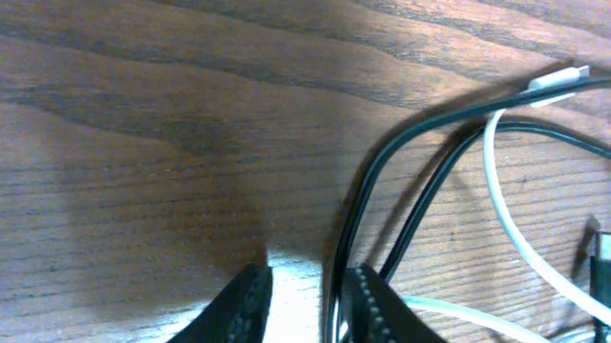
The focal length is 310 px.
- By how much, and which way, is the white plug located at <559, 81> off to the side of the gripper, in mm? No need to be exact. Just the number. Positive means right.
= +97
- Depth to the white plug located at <559, 81>, please. Use mm. No need to be exact. Just the number.
= 117
